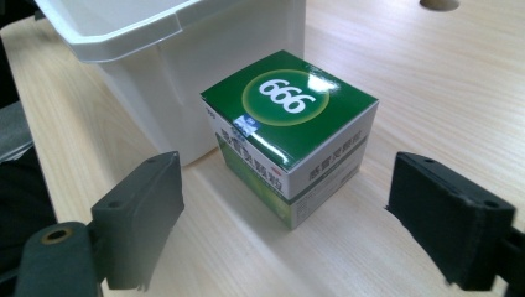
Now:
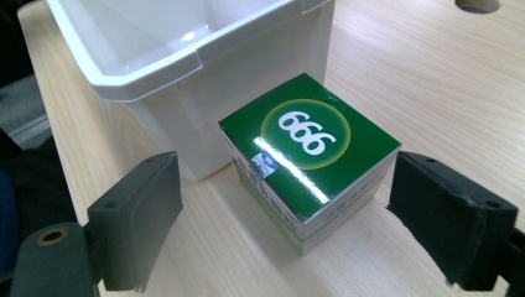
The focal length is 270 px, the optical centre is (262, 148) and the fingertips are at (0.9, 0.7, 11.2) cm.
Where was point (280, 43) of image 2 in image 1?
[257, 18]
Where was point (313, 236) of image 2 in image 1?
[301, 200]
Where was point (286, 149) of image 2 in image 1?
[267, 110]
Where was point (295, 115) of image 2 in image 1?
[275, 82]
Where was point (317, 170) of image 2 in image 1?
[298, 125]
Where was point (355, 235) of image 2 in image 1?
[344, 206]
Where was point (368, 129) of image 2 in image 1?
[345, 89]
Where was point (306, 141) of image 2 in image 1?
[286, 102]
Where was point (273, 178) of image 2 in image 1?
[255, 135]
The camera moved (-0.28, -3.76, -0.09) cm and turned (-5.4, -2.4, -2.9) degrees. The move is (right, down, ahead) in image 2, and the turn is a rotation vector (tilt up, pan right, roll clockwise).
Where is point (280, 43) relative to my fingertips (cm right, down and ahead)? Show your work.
Match in image 1: (257, 18)
Lens distortion: small
Corrected for the turn = (257, 18) rotated by (5.4, 2.4, 2.9) degrees = (276, -15)
Disparity in y = -15 - 43 = -58 px
Pixels from centre = -15 - 148 = -163 px
Depth = (focal length * move down - pixels from centre * move ahead) / disparity = (270 * (-3.76) - (-163) * (-0.09)) / (-58) = (-1015.2 - 14.67) / (-58) = -1029.87 / (-58) = 17.8 cm
Right of the camera = (x - centre x) * depth / focal length = (280 - 262) * 17.8 / 270 = 1.2 cm
Down from the camera = (y - centre y) * depth / focal length = (43 - 148) * 17.8 / 270 = -6.9 cm
From the fingertips = (right, down, depth) - fingertips = (1.2, -6.9, 17.8) - (0.9, 0.7, 11.2) = (0.3, -7.6, 6.6) cm
Would the fingertips close on that exact spot? no
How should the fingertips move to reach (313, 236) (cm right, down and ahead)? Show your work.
Match in image 1: (301, 200)
Lens distortion: small
Corrected for the turn = (301, 200) rotated by (5.4, 2.4, 2.9) degrees = (310, 176)
Disparity in y = 176 - 236 = -60 px
Pixels from centre = 176 - 148 = 28 px
Depth = (focal length * move down - pixels from centre * move ahead) / disparity = (270 * (-3.76) - 28 * (-0.09)) / (-60) = (-1015.2 - (-2.52)) / (-60) = -1012.68 / (-60) = 16.9 cm
Right of the camera = (x - centre x) * depth / focal length = (313 - 262) * 16.9 / 270 = 3.2 cm
Down from the camera = (y - centre y) * depth / focal length = (236 - 148) * 16.9 / 270 = 5.5 cm
From the fingertips = (right, down, depth) - fingertips = (3.2, 5.5, 16.9) - (0.9, 0.7, 11.2) = (2.3, 4.8, 5.7) cm
Would the fingertips close on that exact spot? no
